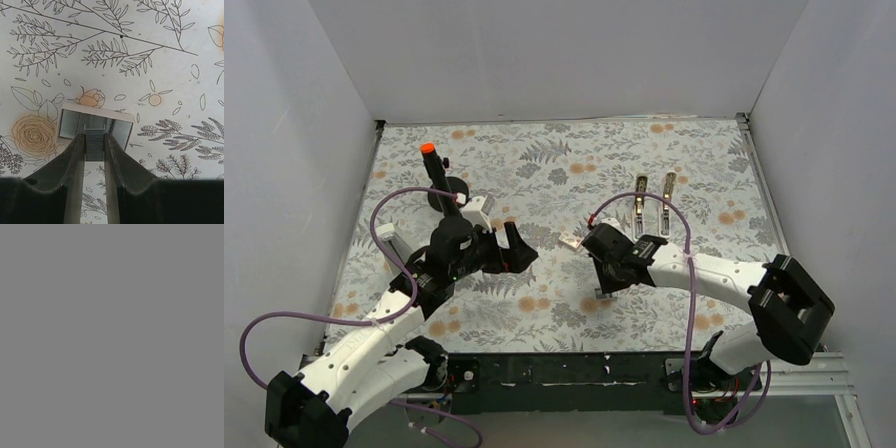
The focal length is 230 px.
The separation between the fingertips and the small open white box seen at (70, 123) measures 2.7 centimeters.
